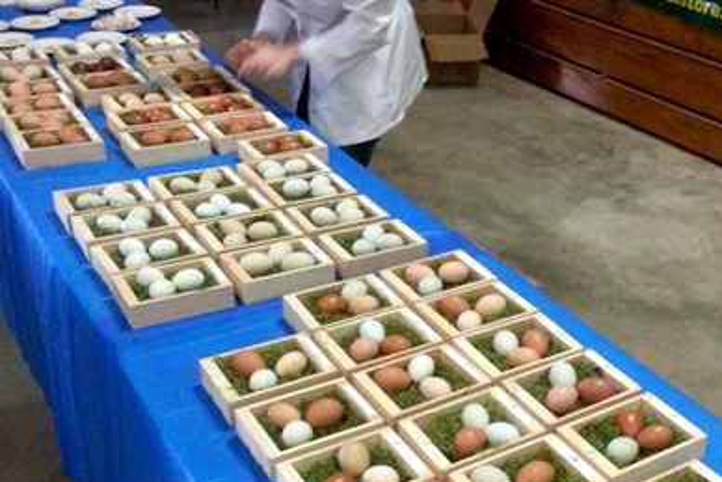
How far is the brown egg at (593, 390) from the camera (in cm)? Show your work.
Endpoints: (577, 395), (614, 384)
Actual size ≈ 6.6 cm
Apparent size = sqrt((614 - 577)^2 + (395 - 384)^2) = 39 px
Focal length ≈ 920 px
Distance = focal length * actual size / apparent size = 920 * 6.6 / 39 = 155.7 cm
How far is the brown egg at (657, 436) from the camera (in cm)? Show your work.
Endpoints: (636, 437), (674, 437)
Actual size ≈ 6.3 cm
Apparent size = 674 - 636 = 38 px
Distance = focal length * actual size / apparent size = 920 * 6.3 / 38 = 152.5 cm
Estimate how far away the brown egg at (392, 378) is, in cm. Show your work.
Endpoints: (372, 379), (411, 379)
Actual size ≈ 6.7 cm
Apparent size = 411 - 372 = 39 px
Distance = focal length * actual size / apparent size = 920 * 6.7 / 39 = 158.1 cm
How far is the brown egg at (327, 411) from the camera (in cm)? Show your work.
Endpoints: (305, 413), (344, 413)
Actual size ≈ 6.4 cm
Apparent size = 344 - 305 = 39 px
Distance = focal length * actual size / apparent size = 920 * 6.4 / 39 = 151.0 cm
